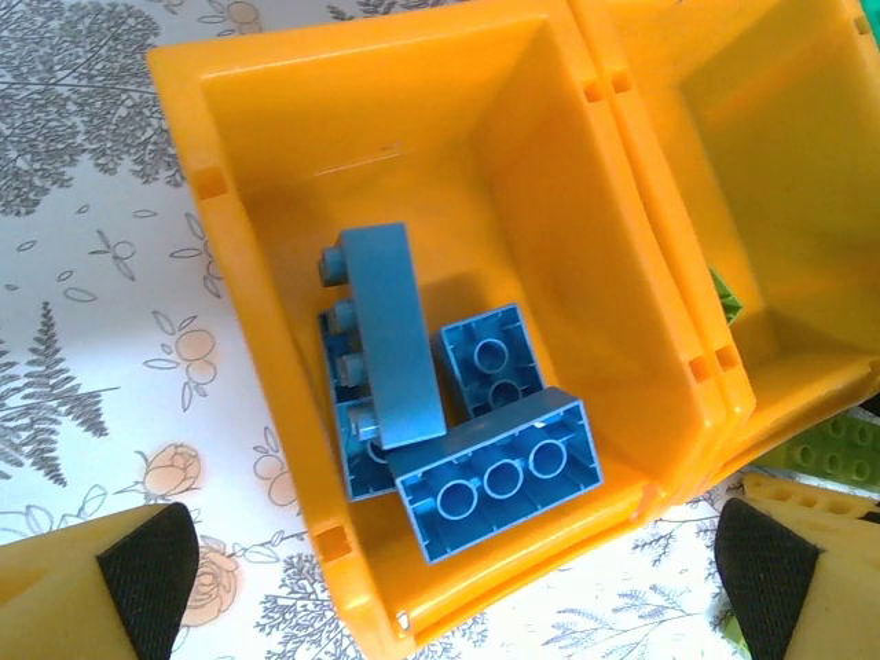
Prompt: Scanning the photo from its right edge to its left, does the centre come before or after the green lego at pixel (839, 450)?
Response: after

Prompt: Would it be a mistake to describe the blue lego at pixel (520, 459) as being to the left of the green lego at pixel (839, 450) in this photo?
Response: no

